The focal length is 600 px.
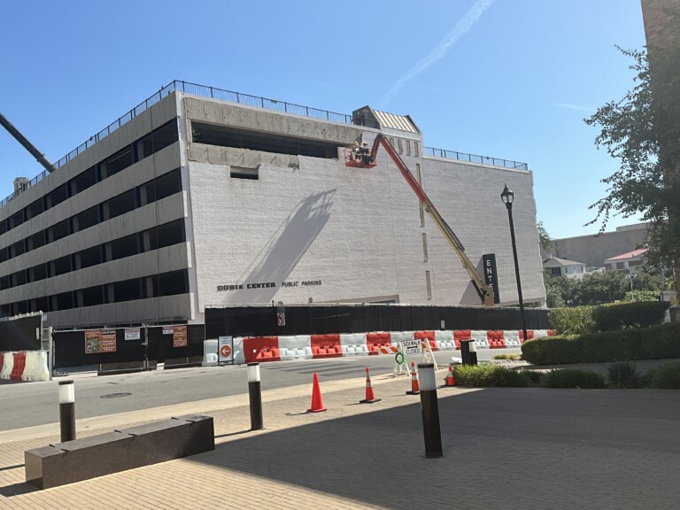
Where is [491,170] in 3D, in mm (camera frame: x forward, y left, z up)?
(57531, -14624, 8143)

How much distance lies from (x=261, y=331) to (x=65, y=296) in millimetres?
31188

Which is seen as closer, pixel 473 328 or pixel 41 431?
pixel 41 431

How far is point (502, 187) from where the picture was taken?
57.8m

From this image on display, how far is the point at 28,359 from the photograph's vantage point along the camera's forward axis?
72.4ft

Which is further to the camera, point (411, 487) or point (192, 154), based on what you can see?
point (192, 154)

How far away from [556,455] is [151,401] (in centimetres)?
1005

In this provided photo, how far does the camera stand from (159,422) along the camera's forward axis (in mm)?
7672

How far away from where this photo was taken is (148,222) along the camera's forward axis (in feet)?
126

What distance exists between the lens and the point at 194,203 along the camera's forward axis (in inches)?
1394

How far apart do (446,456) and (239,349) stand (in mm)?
19830

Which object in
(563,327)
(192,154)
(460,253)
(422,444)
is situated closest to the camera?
(422,444)

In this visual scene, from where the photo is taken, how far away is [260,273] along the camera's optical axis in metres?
37.8

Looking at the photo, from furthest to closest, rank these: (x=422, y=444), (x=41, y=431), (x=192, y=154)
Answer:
(x=192, y=154) > (x=41, y=431) > (x=422, y=444)

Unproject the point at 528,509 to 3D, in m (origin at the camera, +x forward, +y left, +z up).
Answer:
(4.56, -1.44, -1.94)

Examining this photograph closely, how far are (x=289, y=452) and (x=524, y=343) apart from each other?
11.5 meters

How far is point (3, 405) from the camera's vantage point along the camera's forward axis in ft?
46.9

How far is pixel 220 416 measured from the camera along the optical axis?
10.5m

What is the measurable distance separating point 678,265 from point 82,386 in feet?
53.2

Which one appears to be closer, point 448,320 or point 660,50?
point 660,50

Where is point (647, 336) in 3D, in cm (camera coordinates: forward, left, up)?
(1537, -791, -211)

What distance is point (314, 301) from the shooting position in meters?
40.7

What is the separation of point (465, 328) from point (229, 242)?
15477 millimetres
